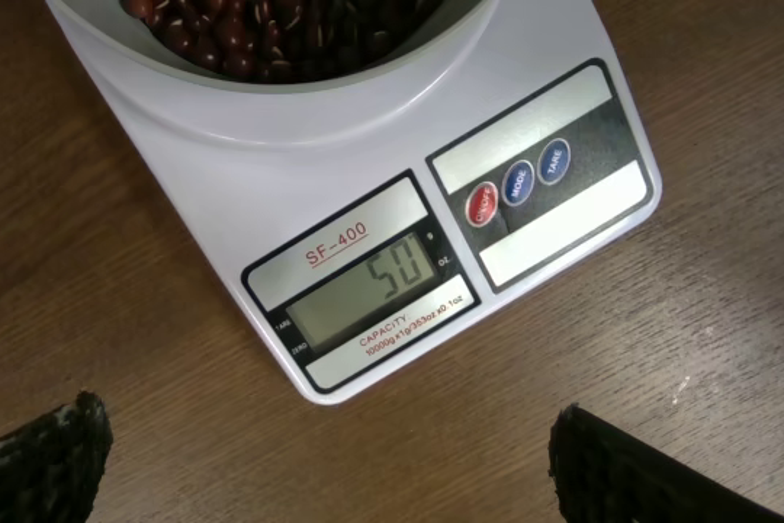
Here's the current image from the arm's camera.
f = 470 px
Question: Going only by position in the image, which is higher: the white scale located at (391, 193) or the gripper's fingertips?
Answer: the white scale located at (391, 193)

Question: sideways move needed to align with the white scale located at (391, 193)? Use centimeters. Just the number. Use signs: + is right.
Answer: +1.8

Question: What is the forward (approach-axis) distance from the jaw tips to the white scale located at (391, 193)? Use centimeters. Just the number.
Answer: 8.2

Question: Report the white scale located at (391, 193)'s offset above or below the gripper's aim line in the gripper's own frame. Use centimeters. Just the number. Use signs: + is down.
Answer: -2.3

